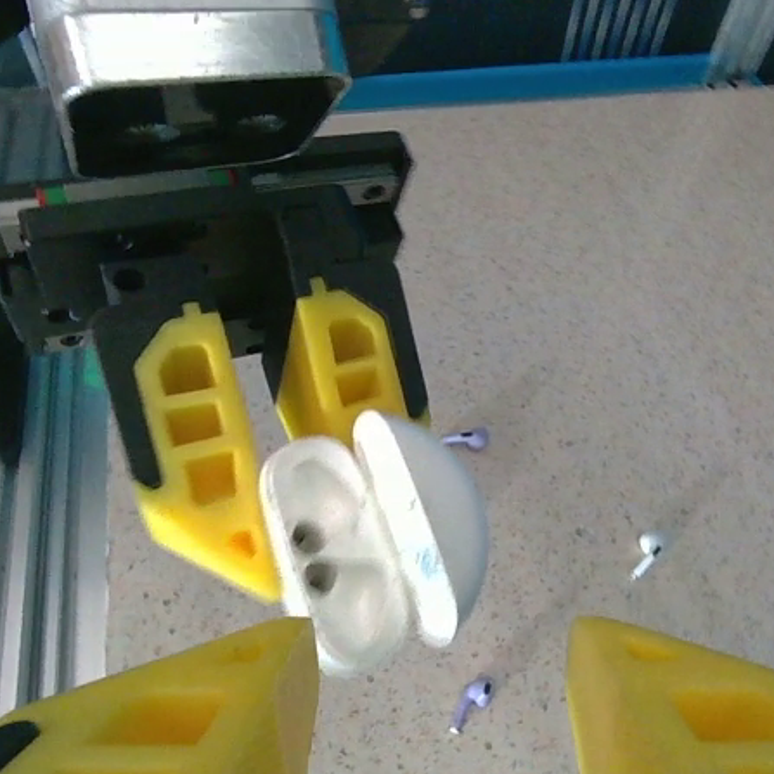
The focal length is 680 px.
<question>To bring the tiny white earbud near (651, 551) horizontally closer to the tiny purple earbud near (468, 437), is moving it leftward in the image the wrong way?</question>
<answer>No.</answer>
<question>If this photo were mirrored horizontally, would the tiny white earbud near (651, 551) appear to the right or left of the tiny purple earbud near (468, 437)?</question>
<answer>Left.</answer>
